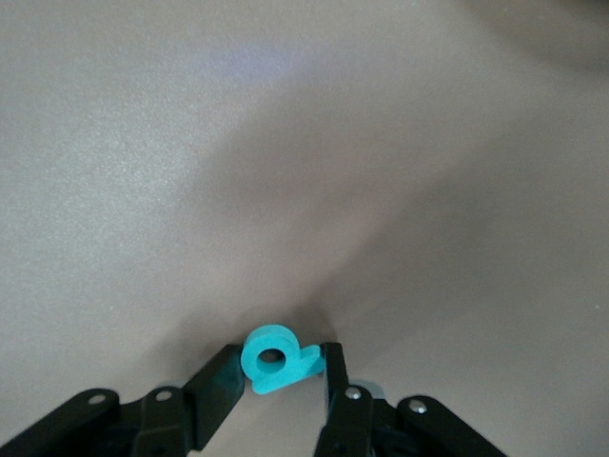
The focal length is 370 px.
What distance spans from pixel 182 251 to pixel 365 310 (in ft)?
0.260

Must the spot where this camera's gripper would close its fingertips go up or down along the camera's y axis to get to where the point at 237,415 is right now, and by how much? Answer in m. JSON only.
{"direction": "down", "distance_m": 0.021}

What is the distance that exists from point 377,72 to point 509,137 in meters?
0.060

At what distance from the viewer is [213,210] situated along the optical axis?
14.3 centimetres

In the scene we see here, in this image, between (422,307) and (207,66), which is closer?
(207,66)

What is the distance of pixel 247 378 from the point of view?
6.11 inches

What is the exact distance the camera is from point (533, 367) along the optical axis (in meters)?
0.167

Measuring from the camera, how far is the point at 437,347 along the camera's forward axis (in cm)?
16.1

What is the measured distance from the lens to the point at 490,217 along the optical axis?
0.502 feet

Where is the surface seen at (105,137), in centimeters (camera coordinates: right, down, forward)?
(-7.5, -3.4, 13.6)

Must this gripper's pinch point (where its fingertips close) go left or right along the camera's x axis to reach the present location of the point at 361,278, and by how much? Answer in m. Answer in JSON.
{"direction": "right", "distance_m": 0.033}

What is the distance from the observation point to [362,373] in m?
0.161

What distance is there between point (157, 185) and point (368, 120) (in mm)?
85

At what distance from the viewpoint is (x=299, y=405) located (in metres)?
0.161

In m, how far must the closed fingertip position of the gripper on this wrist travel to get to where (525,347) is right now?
0.110

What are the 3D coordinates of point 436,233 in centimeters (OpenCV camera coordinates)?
(5.4, 0.2, 15.2)

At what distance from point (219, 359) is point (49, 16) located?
0.137 m

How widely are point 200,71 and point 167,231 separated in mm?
61

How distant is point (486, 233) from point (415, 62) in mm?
75

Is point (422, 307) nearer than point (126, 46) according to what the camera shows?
No

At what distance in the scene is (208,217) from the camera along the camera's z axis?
14.4 centimetres

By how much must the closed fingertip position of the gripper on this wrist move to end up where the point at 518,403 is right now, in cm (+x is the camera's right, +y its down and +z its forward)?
(10.9, 2.1, 0.6)

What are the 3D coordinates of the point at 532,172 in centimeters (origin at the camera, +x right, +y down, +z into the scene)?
(9.3, -2.4, 15.1)

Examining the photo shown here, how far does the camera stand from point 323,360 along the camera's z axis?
14.8 cm
